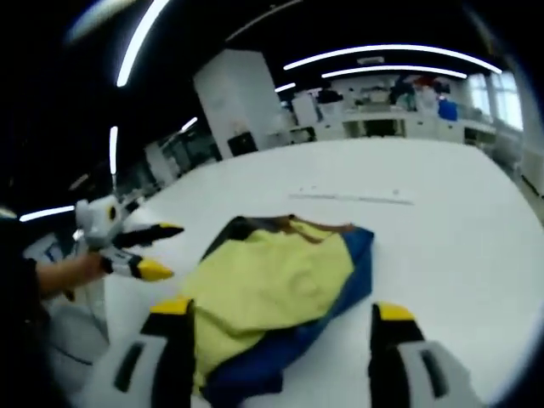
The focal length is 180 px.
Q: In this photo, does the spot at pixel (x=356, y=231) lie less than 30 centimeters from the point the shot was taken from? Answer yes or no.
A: Yes.
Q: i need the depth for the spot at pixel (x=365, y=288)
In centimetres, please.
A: Around 17.9 centimeters.
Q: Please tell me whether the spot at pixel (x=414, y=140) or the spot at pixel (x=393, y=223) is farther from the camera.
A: The spot at pixel (x=414, y=140).
